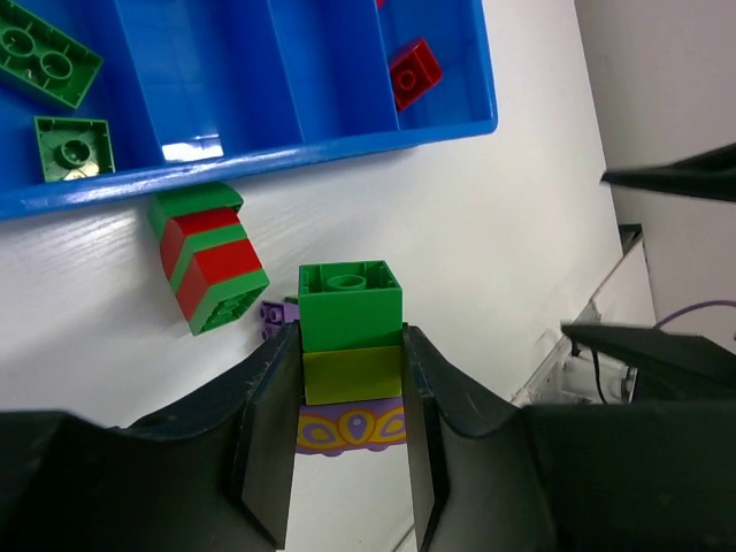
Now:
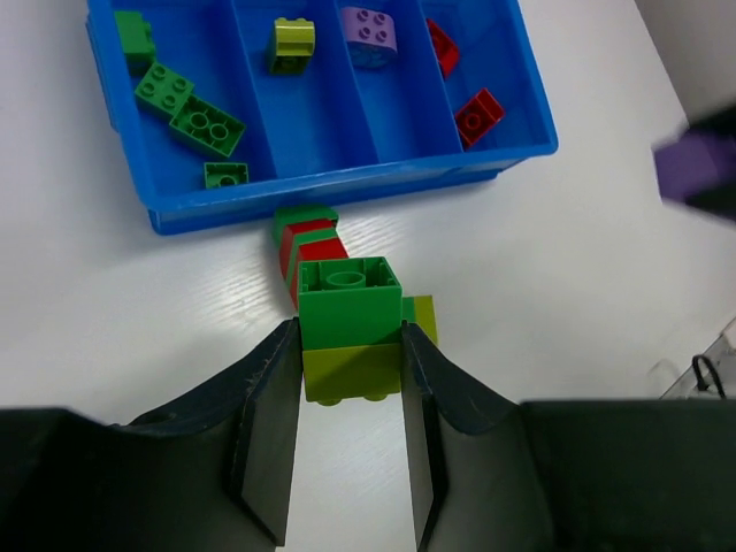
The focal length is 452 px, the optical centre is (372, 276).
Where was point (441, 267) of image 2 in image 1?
[356, 251]
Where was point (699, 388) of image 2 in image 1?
[573, 353]
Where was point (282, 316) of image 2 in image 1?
[165, 326]
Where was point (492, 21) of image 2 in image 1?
out of view
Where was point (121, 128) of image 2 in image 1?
out of view
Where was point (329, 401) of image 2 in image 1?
moved
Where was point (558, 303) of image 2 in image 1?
[467, 282]
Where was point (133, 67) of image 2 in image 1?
out of view
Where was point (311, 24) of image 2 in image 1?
out of view
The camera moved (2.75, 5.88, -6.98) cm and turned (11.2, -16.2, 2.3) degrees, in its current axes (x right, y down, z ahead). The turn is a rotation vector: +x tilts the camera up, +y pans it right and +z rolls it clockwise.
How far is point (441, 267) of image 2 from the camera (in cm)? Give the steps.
In image 1: (356, 251)
Lens distortion: small
With the camera's turn undone = (356, 251) rotated by (-11.2, 16.2, -2.3) degrees = (488, 339)
Disparity in y = 339 - 267 = 72 px
Pixels from centre = 339 - 276 = 63 px
Depth = (focal length · move down - pixels from centre · move ahead) / disparity = (452 · 5.88 - 63 · (-6.98)) / 72 = (2657.76 - (-439.74)) / 72 = 3097.5 / 72 = 43.0 cm
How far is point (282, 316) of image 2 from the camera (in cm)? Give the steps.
In image 1: (165, 326)
Lens distortion: small
With the camera's turn undone = (165, 326) rotated by (-11.2, 16.2, -2.3) degrees = (304, 417)
Disparity in y = 417 - 316 = 101 px
Pixels from centre = 417 - 276 = 141 px
Depth = (focal length · move down - pixels from centre · move ahead) / disparity = (452 · 5.88 - 141 · (-6.98)) / 101 = (2657.76 - (-984.18)) / 101 = 3641.94 / 101 = 36.1 cm
